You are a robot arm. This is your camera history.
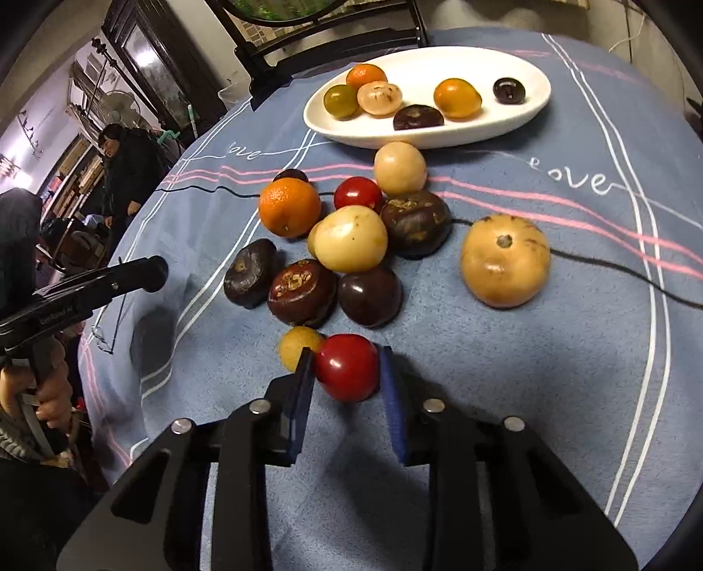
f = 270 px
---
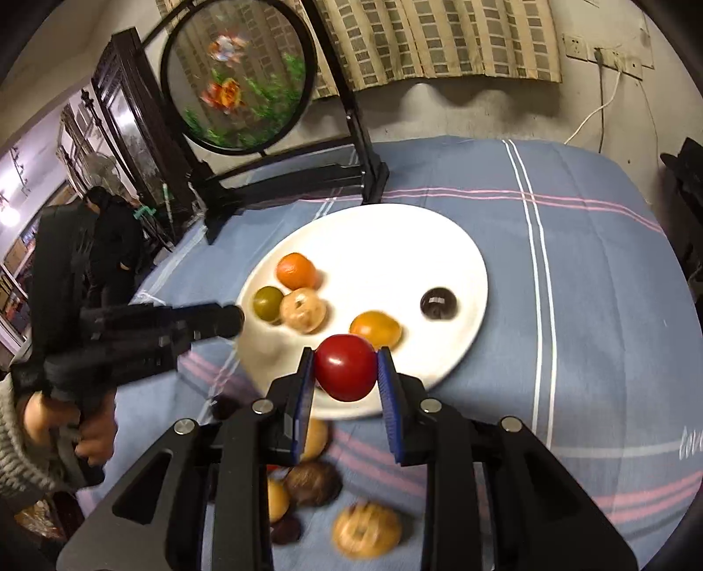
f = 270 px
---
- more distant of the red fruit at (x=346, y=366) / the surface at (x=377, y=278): the surface at (x=377, y=278)
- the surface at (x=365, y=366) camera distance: 114 millimetres
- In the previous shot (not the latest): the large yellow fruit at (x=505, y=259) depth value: 101 millimetres
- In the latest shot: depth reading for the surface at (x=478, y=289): 207 millimetres
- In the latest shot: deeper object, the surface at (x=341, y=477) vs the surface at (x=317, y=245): the surface at (x=317, y=245)
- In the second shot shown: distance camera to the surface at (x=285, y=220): 435 millimetres
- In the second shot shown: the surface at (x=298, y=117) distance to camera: 334 millimetres
